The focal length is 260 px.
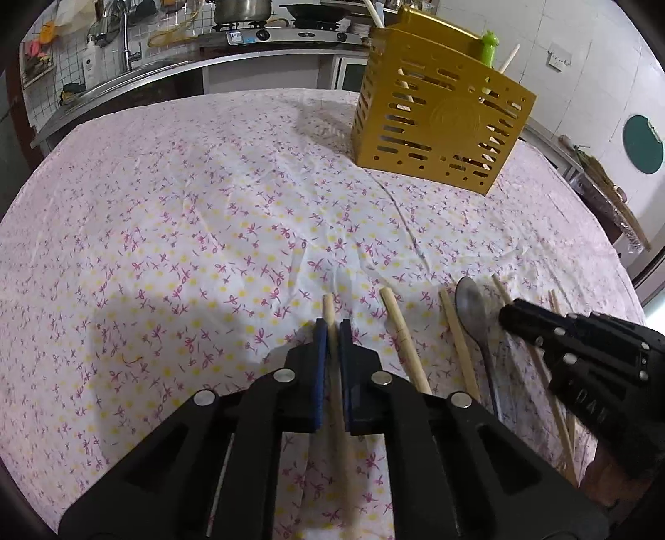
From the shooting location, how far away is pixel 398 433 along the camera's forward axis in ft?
0.18

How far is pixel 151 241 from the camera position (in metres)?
0.13

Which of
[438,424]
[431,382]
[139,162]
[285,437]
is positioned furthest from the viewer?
[139,162]

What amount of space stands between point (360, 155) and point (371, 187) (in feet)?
0.12

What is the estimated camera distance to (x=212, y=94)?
0.30 meters

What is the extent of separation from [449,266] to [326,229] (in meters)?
0.09

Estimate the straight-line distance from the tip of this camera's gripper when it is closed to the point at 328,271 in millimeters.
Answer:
35

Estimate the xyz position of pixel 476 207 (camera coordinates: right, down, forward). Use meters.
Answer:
(0.141, -0.057, 0.217)

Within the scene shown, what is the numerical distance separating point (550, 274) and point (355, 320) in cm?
20.9

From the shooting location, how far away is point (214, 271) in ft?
0.43

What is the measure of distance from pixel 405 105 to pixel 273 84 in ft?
3.12

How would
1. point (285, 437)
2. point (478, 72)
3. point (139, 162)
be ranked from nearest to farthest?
1. point (285, 437)
2. point (478, 72)
3. point (139, 162)

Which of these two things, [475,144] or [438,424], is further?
[475,144]

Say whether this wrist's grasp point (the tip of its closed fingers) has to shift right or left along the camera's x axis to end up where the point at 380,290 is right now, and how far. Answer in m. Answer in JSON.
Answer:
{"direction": "right", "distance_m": 0.027}

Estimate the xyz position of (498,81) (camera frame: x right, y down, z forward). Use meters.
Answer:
(0.141, -0.156, 0.138)

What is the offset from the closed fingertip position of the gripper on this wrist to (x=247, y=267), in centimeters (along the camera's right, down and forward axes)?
(-4.7, -3.4, 0.7)

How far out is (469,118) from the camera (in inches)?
6.82

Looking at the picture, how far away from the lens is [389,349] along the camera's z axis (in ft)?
0.40

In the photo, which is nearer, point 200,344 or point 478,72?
point 200,344

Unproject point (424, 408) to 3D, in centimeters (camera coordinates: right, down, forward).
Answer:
(2.7, 4.2, 6.3)

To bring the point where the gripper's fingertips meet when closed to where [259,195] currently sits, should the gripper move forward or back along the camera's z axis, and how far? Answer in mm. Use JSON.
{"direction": "forward", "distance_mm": 41}

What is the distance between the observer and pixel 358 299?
137mm

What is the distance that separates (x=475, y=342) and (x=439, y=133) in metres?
0.17

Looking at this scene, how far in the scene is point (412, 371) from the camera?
0.12m

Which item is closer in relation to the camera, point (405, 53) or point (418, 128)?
point (405, 53)

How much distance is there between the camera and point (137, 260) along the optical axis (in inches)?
4.89

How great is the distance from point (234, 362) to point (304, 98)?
1.136ft
